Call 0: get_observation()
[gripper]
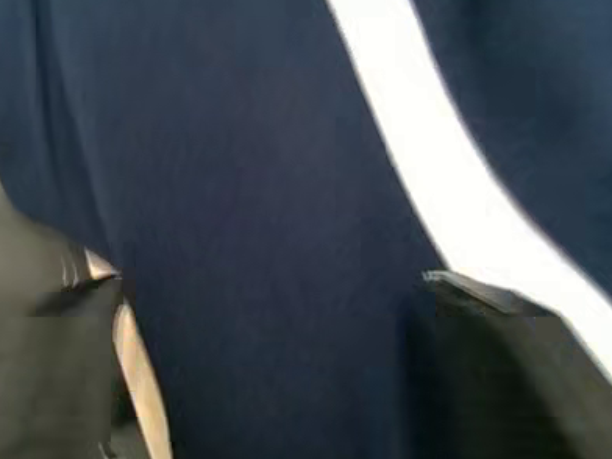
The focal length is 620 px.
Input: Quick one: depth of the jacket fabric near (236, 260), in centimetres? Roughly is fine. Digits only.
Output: 10
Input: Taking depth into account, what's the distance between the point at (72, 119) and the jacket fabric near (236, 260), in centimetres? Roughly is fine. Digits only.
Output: 4
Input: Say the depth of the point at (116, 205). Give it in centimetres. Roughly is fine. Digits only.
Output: 10
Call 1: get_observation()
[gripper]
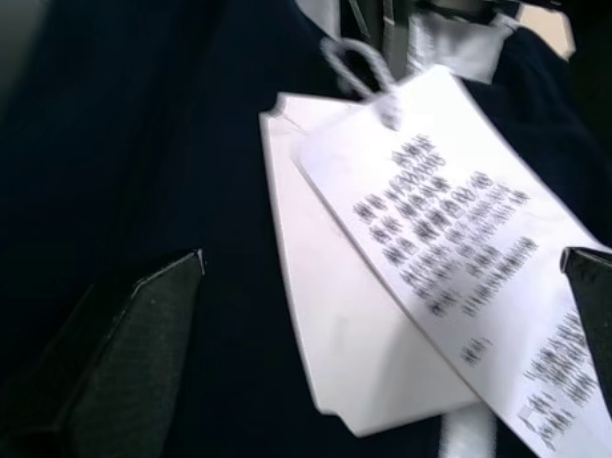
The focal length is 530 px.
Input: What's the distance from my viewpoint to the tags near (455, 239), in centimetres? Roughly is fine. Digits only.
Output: 12
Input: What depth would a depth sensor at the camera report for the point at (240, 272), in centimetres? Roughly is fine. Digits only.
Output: 10
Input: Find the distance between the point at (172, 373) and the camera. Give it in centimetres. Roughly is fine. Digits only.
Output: 8
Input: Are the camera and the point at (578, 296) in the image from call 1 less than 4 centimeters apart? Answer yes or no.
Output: No
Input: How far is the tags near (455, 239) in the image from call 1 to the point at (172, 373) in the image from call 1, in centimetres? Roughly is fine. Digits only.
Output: 7
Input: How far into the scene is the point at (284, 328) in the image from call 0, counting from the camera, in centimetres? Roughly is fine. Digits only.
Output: 10
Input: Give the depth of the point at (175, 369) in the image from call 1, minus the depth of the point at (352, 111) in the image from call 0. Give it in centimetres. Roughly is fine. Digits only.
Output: -2
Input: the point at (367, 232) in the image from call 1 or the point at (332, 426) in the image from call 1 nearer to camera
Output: point at (332, 426) in the image from call 1
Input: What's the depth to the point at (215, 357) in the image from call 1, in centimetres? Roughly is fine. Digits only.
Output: 9
